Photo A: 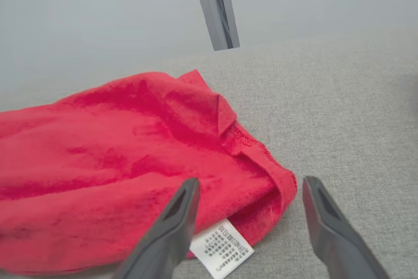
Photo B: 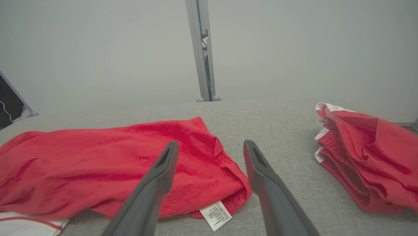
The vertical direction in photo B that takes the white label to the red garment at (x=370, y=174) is up.
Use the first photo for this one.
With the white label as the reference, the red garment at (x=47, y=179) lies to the left in the picture.
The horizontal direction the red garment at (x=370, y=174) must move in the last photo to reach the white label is left.
